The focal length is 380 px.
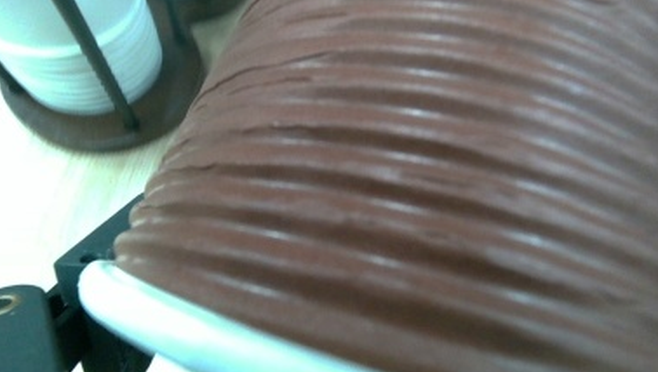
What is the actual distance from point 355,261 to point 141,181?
19.2 cm

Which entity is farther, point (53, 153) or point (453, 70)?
point (53, 153)

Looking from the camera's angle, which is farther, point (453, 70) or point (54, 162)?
point (54, 162)

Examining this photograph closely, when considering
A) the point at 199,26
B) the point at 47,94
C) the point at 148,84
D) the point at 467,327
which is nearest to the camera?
the point at 467,327

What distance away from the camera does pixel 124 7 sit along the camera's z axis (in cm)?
17.4

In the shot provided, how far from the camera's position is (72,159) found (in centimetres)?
20.5

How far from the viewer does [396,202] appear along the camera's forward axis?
0.05 meters

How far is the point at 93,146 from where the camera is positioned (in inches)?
7.91

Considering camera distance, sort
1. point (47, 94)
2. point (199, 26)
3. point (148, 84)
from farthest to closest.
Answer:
1. point (199, 26)
2. point (148, 84)
3. point (47, 94)

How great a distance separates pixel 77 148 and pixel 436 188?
21.5 centimetres

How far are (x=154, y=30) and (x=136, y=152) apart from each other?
0.07 meters

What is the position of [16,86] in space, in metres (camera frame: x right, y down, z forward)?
(-0.165, -0.053, 0.197)

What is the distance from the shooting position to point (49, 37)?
159mm

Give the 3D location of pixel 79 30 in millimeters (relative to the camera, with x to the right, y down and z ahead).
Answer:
(-93, -58, 140)

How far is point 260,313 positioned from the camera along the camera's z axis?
0.155 ft

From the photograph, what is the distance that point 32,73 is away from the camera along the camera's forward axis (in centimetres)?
17.5

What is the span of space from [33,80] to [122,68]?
40mm

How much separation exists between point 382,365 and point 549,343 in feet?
0.07

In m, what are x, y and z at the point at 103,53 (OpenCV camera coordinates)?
(-0.105, -0.062, 0.175)

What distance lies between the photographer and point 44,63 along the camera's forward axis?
0.17 m

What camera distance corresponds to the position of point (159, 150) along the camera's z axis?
0.21 m

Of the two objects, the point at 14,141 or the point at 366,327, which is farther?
the point at 14,141

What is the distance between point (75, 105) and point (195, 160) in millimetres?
175
